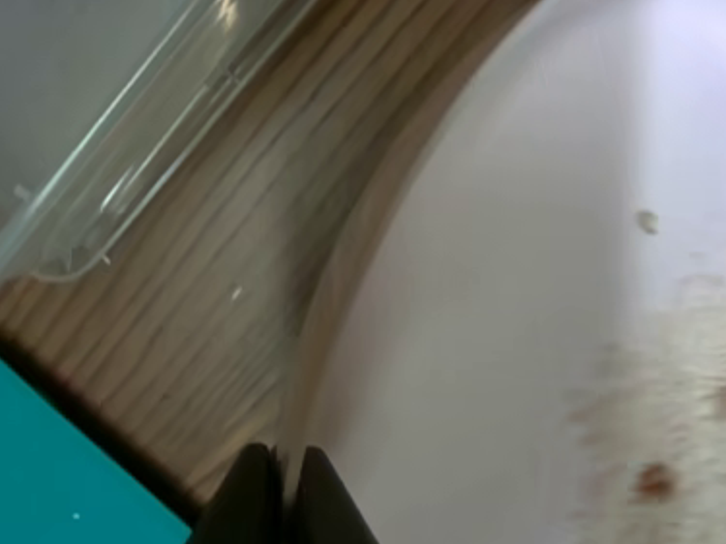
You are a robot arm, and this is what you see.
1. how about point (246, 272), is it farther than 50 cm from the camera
No
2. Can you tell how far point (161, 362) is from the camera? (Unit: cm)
Around 27.0 cm
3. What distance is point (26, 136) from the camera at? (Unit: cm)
Around 24.8 cm
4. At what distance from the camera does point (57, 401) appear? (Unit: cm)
Around 27.0 cm
